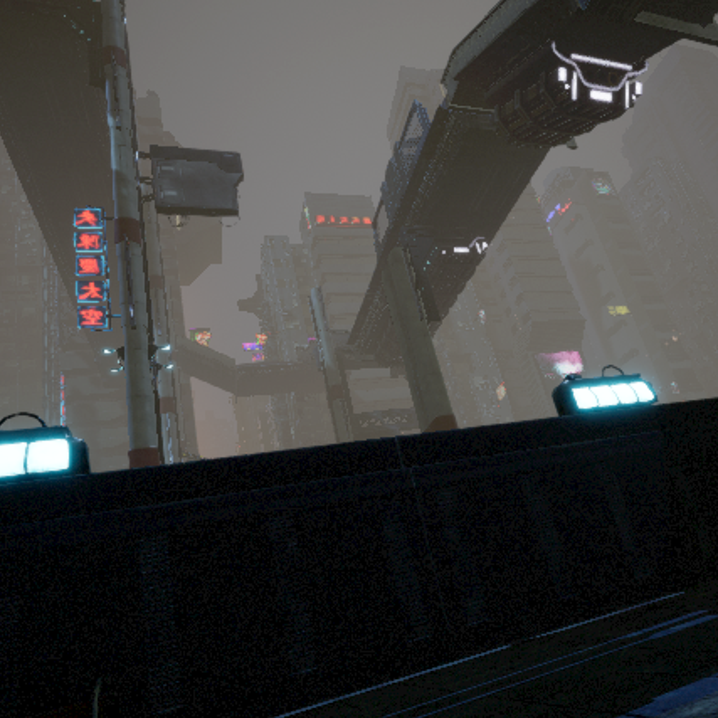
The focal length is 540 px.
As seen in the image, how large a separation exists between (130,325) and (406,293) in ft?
34.1

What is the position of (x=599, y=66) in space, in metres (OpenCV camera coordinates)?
(7.55, -8.99, 16.94)

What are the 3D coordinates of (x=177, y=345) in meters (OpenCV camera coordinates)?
(-17.38, -0.97, 56.20)

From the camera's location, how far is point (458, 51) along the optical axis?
20.8 metres

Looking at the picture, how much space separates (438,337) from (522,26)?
182 feet

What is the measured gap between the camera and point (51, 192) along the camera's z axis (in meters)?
36.9

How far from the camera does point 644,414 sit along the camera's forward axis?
5.82m

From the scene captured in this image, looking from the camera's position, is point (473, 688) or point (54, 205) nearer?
point (473, 688)

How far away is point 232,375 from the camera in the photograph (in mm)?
56289

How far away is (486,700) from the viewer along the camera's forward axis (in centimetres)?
221

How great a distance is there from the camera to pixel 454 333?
74764 millimetres

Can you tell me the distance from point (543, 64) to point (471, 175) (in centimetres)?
690

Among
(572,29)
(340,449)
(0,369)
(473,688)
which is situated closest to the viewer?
(473,688)

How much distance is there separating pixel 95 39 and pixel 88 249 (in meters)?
11.7

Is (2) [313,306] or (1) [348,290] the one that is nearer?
(2) [313,306]

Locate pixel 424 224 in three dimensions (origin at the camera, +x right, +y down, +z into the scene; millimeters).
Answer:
(3284, -6241, 26125)

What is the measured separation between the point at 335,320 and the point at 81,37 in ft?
140

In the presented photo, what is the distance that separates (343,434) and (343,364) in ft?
25.5

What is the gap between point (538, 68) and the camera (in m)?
17.3

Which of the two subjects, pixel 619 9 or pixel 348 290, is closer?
pixel 619 9

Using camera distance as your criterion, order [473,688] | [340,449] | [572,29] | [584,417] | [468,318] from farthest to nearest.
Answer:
[468,318], [572,29], [584,417], [340,449], [473,688]

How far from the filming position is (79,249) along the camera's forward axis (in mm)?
21237

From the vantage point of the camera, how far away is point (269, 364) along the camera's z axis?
57488mm
